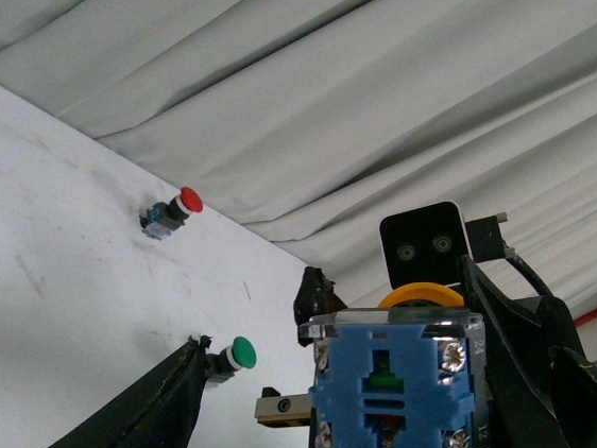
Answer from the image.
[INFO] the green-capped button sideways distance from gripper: Left: 111 mm
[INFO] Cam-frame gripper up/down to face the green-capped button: Down
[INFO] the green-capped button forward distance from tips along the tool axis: 269 mm
